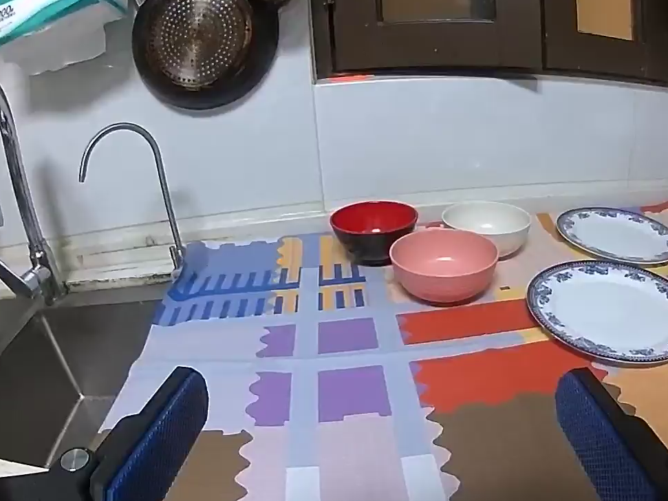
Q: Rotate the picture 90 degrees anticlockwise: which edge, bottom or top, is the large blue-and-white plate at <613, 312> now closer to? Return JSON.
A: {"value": "top"}
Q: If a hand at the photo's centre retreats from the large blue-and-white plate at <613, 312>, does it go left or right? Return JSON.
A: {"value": "left"}
